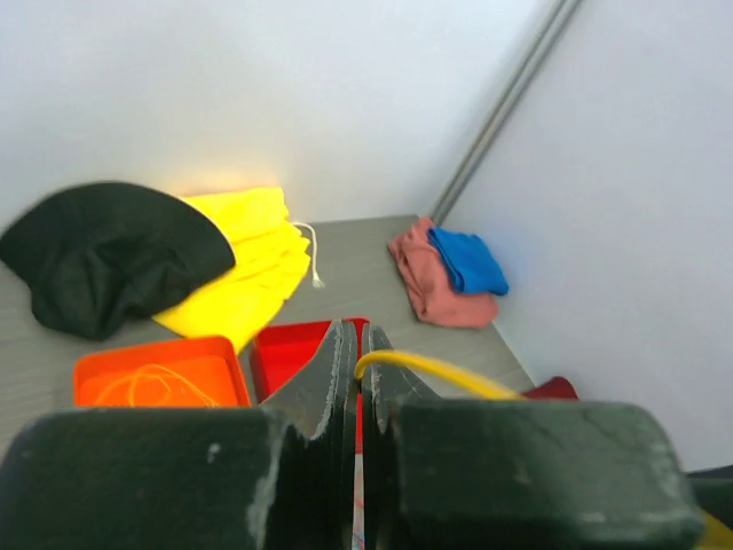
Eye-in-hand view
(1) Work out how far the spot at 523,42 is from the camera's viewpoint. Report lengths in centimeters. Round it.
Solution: approx. 75 cm
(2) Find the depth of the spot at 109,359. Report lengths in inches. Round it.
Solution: approx. 21 in
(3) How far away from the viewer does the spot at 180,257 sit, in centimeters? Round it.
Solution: approx. 62 cm
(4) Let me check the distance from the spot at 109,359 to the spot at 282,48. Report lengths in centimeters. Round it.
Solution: approx. 45 cm
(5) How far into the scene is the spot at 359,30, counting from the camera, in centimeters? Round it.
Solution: approx. 61 cm
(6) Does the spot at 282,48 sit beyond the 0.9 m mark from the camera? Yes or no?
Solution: no
